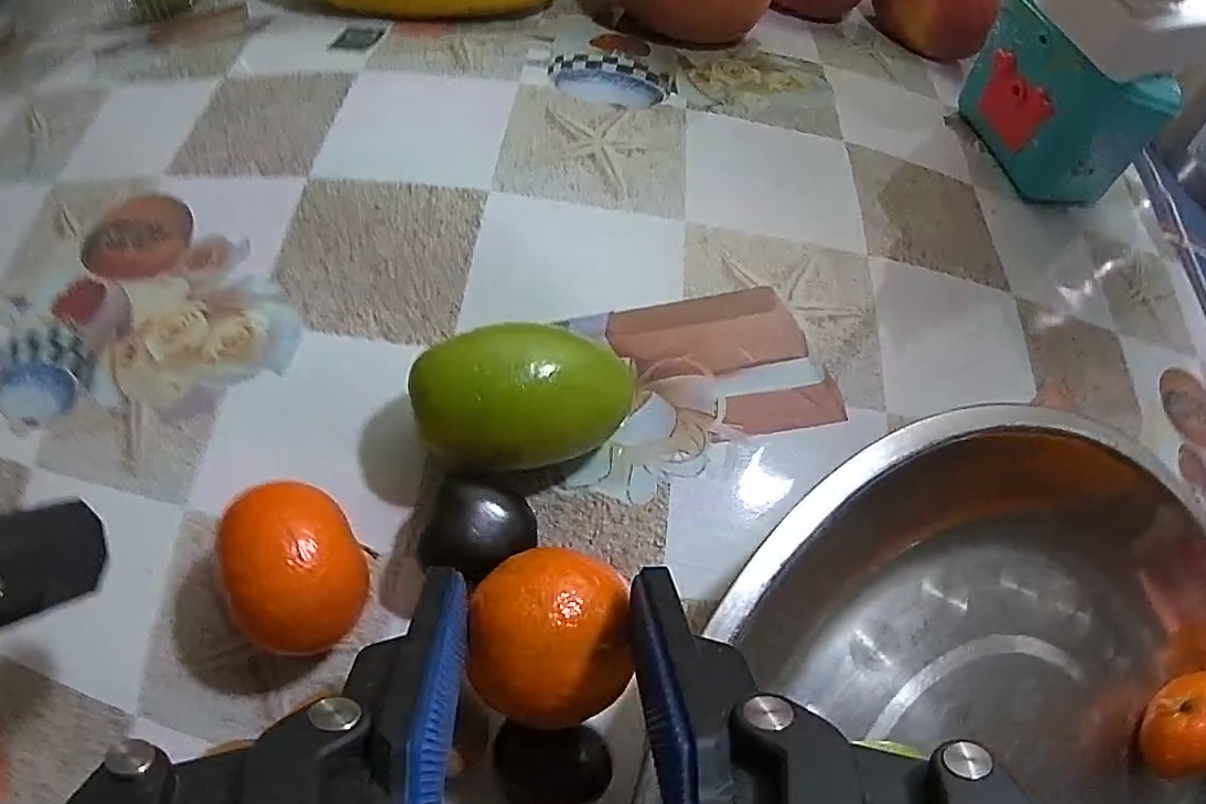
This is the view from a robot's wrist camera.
Sorting by position in the frame with the lowest in the image listed first, which of the orange located at column 552, row 613 or the green fruit located at column 509, row 395 comes first? -> The orange
In a y-up frame laid over the photo, is the y component of the offset vector from the orange located at column 552, row 613 toward the green fruit located at column 509, row 395 negative or positive? -> Positive
Relative to the bowl located at column 999, row 579, is the camera's pointing error a rightward one? -> No
